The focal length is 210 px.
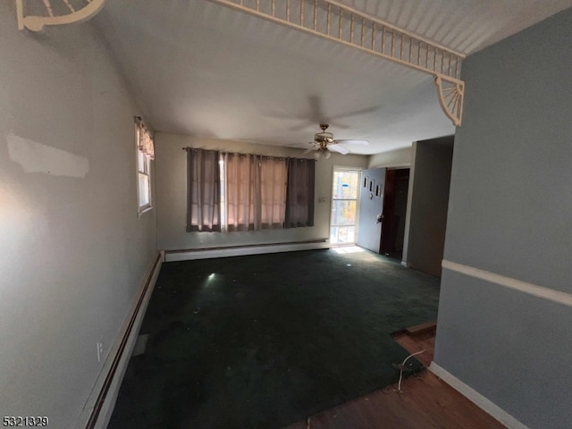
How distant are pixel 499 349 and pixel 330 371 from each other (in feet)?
3.43

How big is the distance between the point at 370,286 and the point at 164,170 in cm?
385

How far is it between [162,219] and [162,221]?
0.03 m

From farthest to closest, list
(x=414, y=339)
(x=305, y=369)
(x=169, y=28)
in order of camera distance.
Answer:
1. (x=414, y=339)
2. (x=305, y=369)
3. (x=169, y=28)

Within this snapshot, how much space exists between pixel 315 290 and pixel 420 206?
2.64 meters

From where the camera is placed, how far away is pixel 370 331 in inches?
81.7

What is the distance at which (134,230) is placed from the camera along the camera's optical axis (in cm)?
221

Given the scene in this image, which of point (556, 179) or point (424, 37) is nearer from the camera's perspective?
point (556, 179)

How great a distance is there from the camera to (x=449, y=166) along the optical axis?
161 inches

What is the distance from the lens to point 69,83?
1.02 meters

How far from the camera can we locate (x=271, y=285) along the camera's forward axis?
305 centimetres

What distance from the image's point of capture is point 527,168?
3.75 ft

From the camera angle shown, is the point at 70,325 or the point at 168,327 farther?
the point at 168,327

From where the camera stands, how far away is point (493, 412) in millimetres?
1276

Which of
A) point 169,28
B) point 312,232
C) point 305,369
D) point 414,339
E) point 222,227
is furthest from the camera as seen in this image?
point 312,232

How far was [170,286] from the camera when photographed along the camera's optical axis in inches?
114

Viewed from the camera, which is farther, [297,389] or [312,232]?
[312,232]

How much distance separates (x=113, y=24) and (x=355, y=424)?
2.72 metres

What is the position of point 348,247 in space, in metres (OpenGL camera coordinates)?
(1.52, -0.80, -5.24)

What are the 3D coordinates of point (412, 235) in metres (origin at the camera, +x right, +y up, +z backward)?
(2.35, -0.39, -3.98)

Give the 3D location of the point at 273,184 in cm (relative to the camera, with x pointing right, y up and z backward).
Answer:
(-27, 62, -441)

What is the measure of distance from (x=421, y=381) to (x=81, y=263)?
227 cm

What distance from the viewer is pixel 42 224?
32.9 inches
